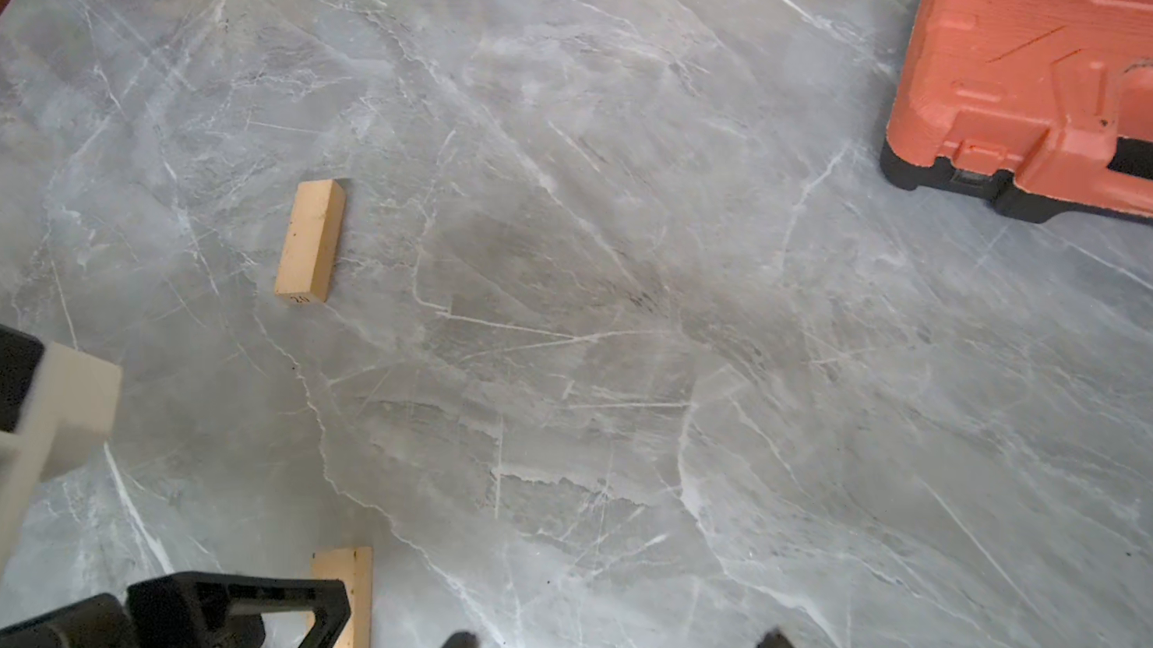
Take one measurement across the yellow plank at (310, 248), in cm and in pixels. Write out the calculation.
Actual size ≈ 7.8 cm
Edges: (298, 302), (326, 180)
Size in the image = √((326 − 298)² + (302 − 180)²) = 125 px
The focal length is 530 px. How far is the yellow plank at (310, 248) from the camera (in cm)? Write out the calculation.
Distance = focal length × actual size / size in the image = 530 × 7.8 / 125 = 33.1 cm
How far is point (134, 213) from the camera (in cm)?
36.8
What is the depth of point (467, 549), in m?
0.261
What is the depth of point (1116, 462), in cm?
23.7
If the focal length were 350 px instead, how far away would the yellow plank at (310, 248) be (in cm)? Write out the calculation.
Distance = focal length × actual size / size in the image = 350 × 7.8 / 125 = 21.8 cm
